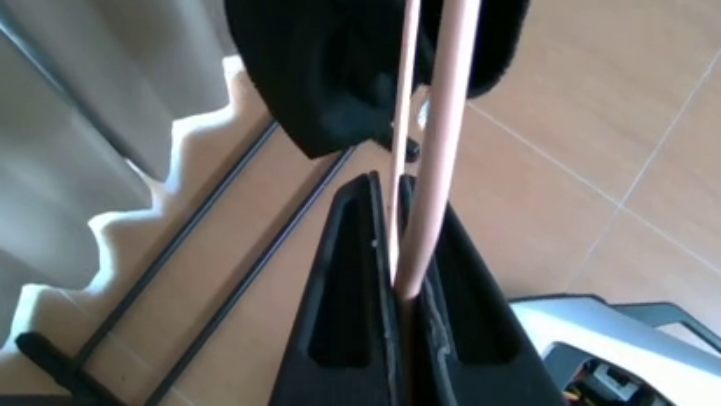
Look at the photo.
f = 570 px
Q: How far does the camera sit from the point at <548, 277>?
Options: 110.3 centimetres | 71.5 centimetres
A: 110.3 centimetres
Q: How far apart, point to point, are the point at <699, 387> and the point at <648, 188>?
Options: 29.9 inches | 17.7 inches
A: 17.7 inches
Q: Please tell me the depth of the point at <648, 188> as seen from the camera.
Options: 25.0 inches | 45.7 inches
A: 45.7 inches
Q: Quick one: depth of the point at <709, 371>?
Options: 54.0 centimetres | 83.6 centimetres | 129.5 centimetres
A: 83.6 centimetres
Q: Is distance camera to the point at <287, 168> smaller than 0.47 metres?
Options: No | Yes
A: No
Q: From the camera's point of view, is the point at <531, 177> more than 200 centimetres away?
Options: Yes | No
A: No
